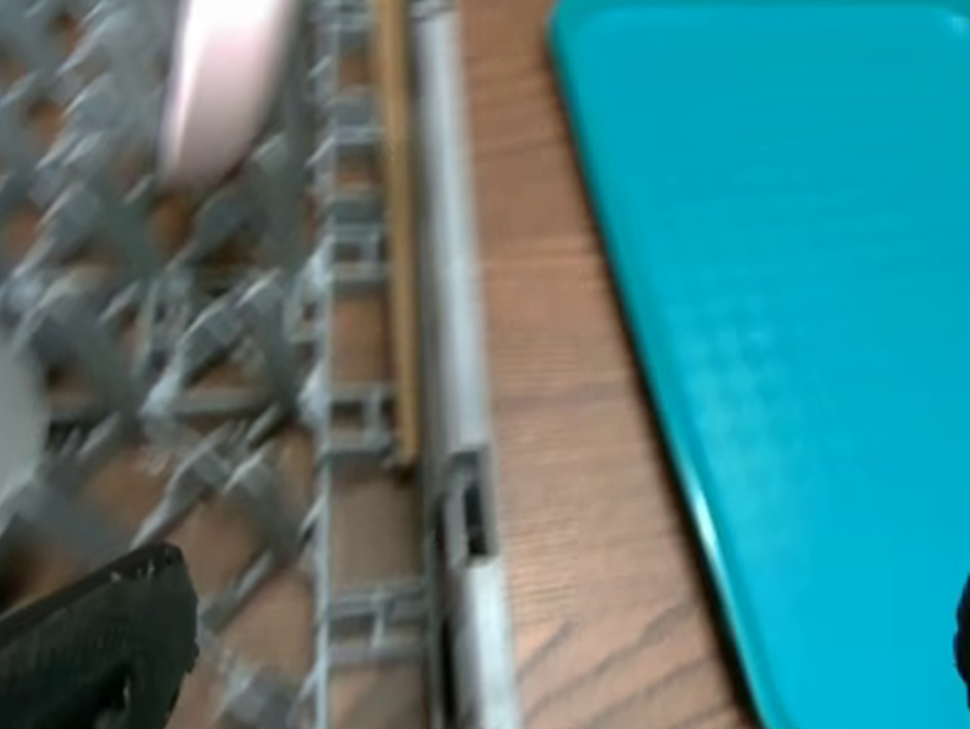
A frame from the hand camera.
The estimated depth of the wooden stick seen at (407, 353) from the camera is 0.29 metres.
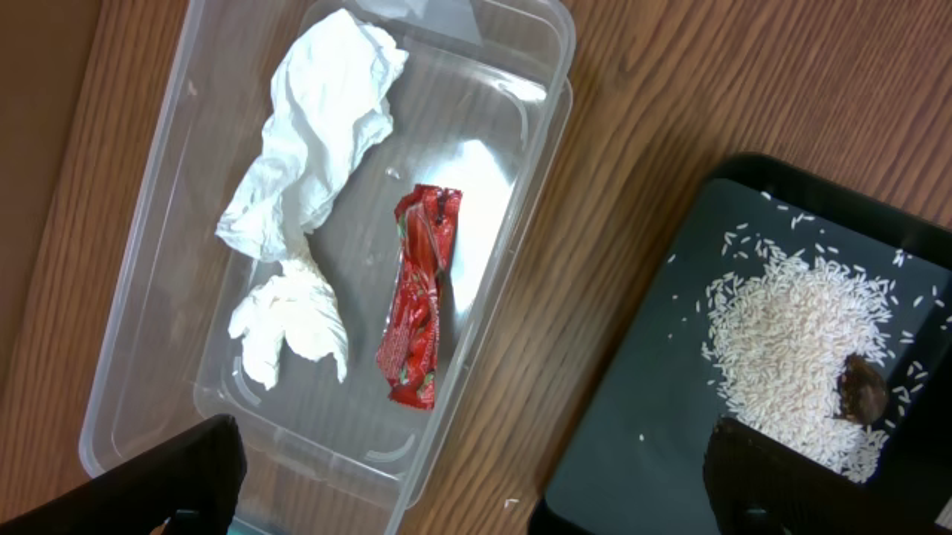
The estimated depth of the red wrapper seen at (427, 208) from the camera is 0.31 metres.
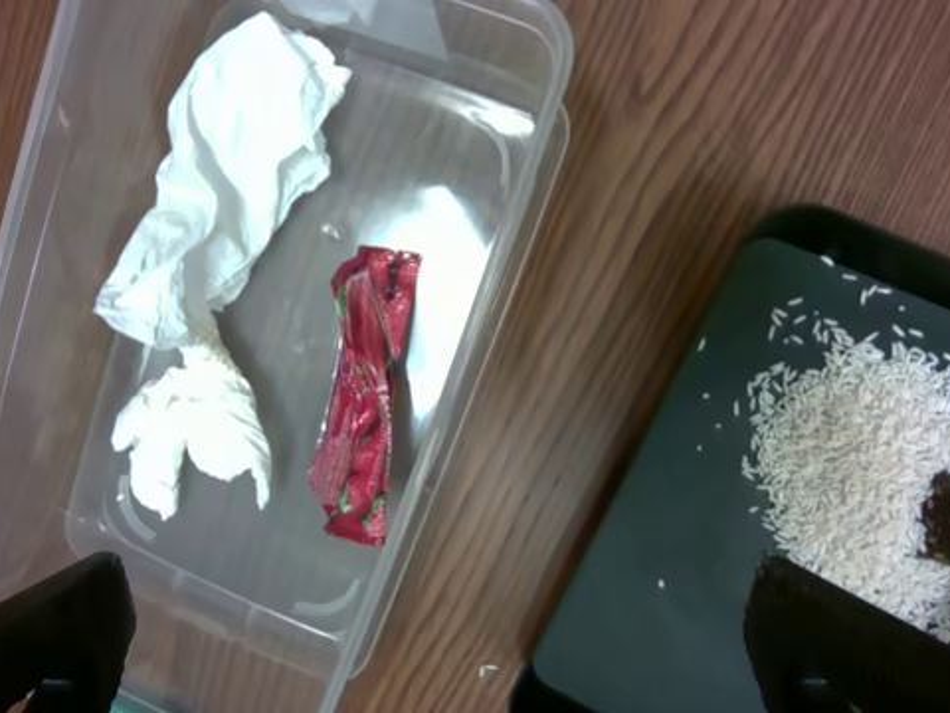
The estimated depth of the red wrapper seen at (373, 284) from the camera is 0.30 metres.
